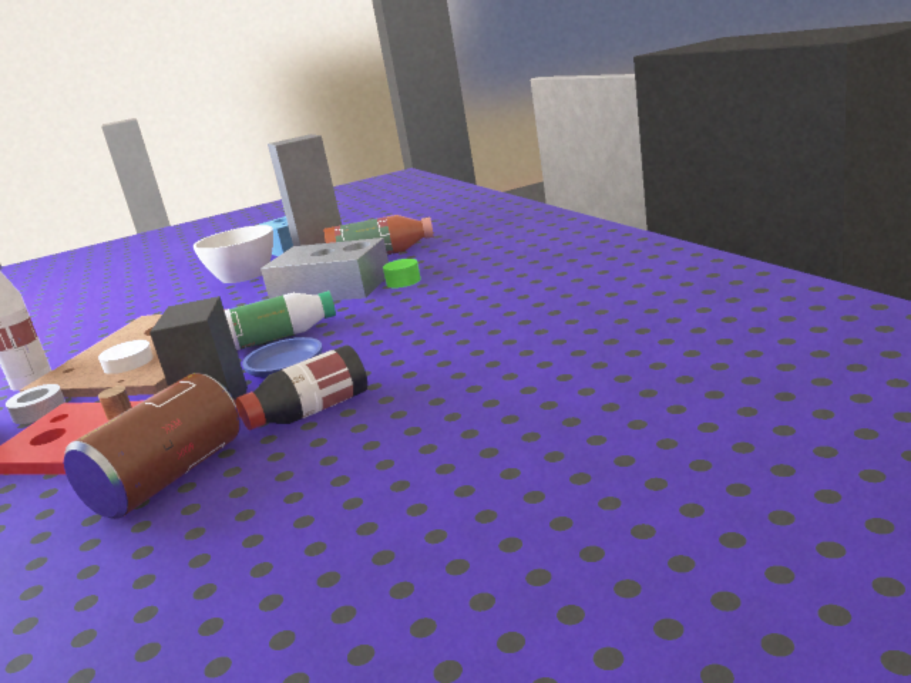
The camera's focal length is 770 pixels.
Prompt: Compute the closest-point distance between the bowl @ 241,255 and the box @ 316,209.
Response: 26 mm

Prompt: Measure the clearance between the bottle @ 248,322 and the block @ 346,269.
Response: 65 mm

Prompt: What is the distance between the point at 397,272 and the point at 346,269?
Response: 65 mm

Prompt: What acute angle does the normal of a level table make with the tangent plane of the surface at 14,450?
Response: 90 degrees

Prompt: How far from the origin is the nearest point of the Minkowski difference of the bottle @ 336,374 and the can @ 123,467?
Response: 5 mm

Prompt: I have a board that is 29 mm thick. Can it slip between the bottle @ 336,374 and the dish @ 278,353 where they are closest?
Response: Yes

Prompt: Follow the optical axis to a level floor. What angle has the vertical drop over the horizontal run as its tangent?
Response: 22 degrees

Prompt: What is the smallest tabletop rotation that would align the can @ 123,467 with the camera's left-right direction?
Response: 59 degrees

